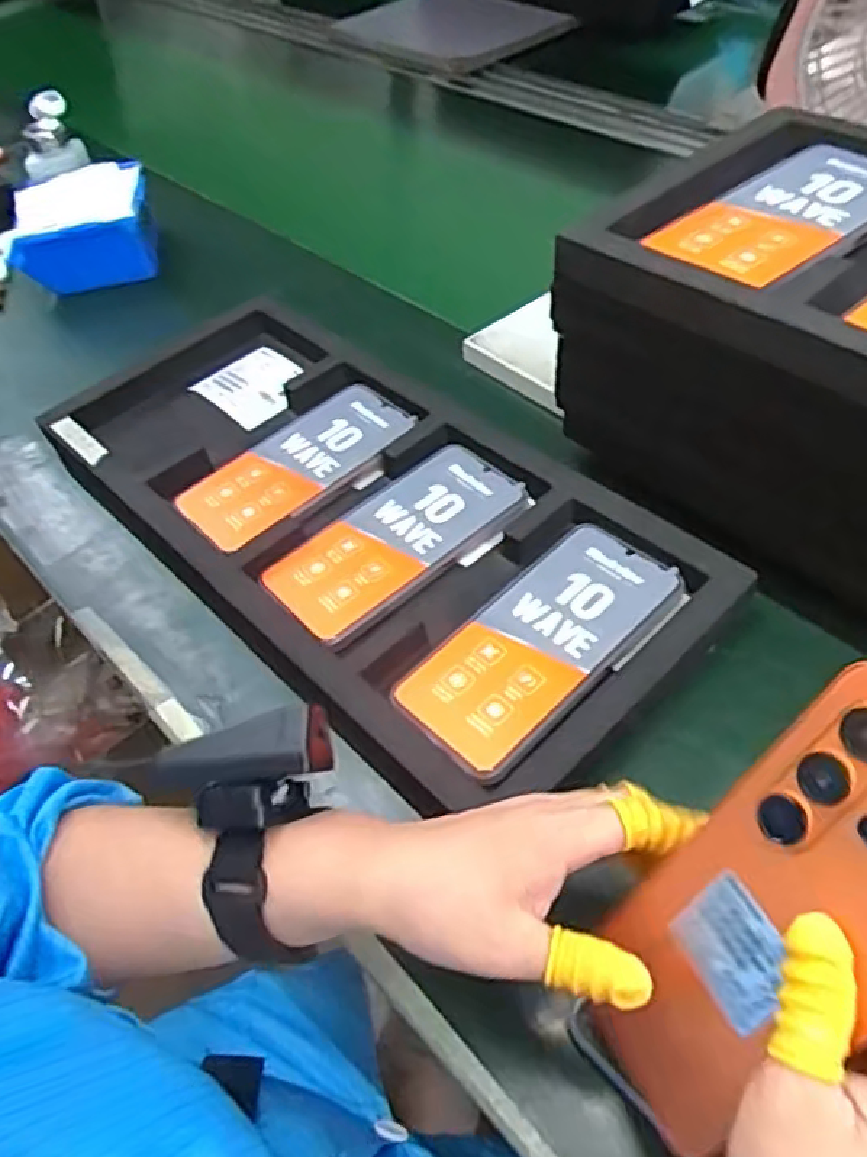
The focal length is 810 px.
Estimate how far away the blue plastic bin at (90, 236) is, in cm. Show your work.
Edges: (2, 244), (156, 244)
True span ~ 15.5 cm
Apparent span = 156 - 2 = 154 px
Depth = focal length * true span / apparent span = 810 * 15.5 / 154 = 81.5 cm
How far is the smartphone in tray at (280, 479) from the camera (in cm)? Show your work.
Edges: (198, 529), (393, 404)
True span ~ 16.6 cm
Apparent span = sqrt((393 - 198)**2 + (529 - 404)**2) = 232 px
Depth = focal length * true span / apparent span = 810 * 16.6 / 232 = 58.0 cm
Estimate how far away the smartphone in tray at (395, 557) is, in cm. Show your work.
Edges: (290, 614), (499, 470)
True span ~ 16.4 cm
Apparent span = sqrt((499 - 290)**2 + (614 - 470)**2) = 254 px
Depth = focal length * true span / apparent span = 810 * 16.4 / 254 = 52.3 cm
